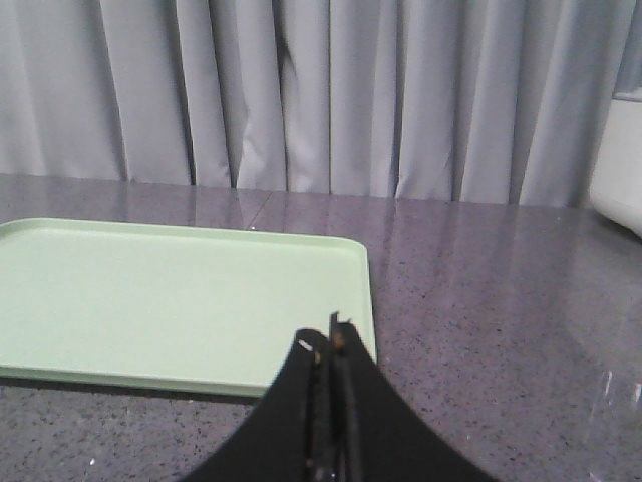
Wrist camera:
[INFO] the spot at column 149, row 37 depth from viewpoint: 72.3cm
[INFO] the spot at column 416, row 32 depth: 68.0cm
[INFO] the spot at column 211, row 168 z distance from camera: 78.5cm
